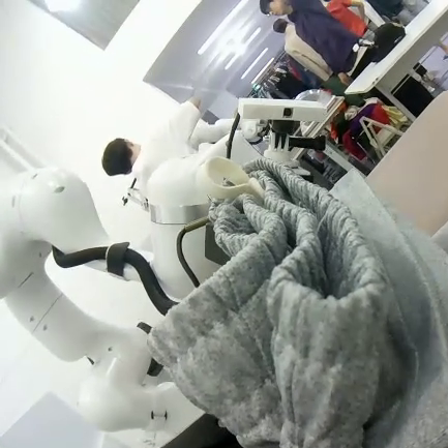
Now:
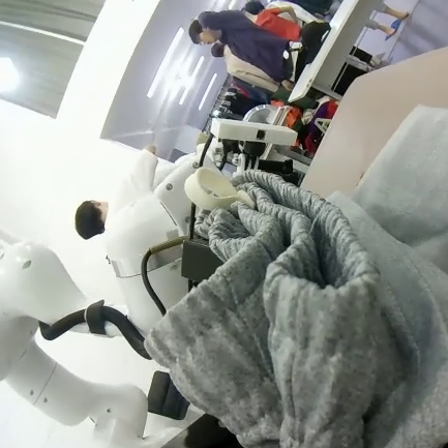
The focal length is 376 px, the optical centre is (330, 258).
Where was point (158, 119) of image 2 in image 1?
[201, 78]
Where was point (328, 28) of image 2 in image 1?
[402, 34]
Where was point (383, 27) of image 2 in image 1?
[444, 46]
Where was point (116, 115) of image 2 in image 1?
[163, 62]
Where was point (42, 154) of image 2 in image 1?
[82, 82]
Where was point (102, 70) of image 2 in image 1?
[162, 15]
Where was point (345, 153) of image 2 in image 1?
[438, 158]
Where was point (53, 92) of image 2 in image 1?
[108, 24]
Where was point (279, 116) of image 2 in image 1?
[331, 105]
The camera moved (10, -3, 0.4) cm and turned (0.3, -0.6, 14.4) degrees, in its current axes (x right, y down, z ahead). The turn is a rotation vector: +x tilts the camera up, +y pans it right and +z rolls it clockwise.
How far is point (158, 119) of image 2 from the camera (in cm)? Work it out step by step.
Match in image 1: (201, 78)
Lens distortion: too large to triangulate
Depth by eye ≈ 494.1 cm
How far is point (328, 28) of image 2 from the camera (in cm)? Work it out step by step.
Match in image 1: (402, 34)
Lens distortion: too large to triangulate
Depth by eye ≈ 159.3 cm
